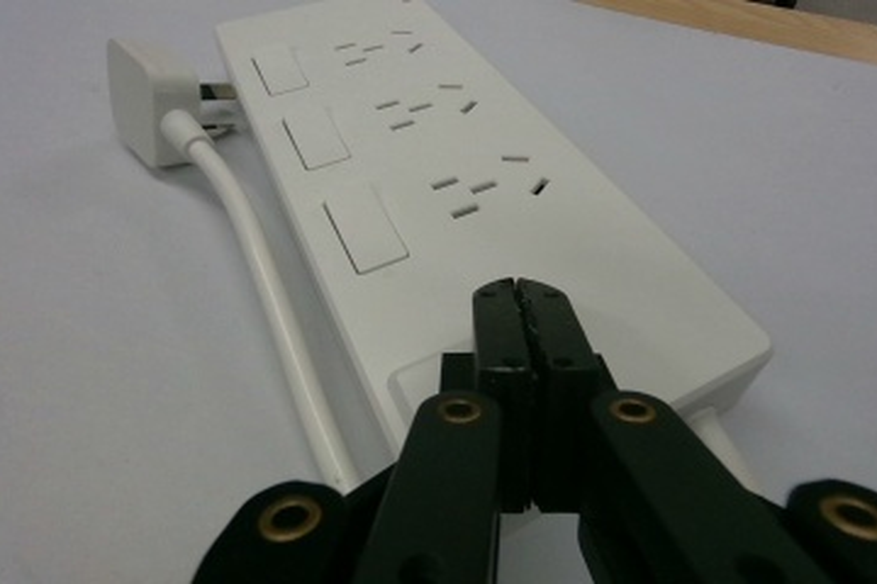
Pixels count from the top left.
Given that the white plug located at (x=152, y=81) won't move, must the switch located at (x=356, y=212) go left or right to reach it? left
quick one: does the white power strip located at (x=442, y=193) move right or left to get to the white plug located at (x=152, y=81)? left
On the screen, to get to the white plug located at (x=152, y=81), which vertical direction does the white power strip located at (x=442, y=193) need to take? up
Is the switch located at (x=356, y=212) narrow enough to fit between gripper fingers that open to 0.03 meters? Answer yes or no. yes
